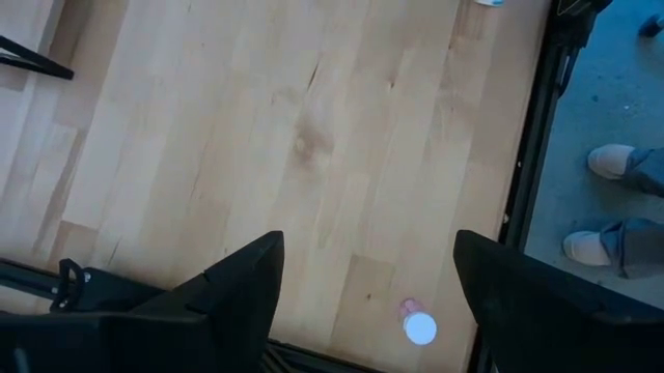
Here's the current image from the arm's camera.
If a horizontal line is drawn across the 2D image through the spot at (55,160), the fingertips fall below it.
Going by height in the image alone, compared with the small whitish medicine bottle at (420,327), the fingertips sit higher.
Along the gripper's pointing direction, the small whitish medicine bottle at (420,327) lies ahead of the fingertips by 139 mm.
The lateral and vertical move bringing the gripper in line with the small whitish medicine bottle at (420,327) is 65 mm right and 160 mm down.
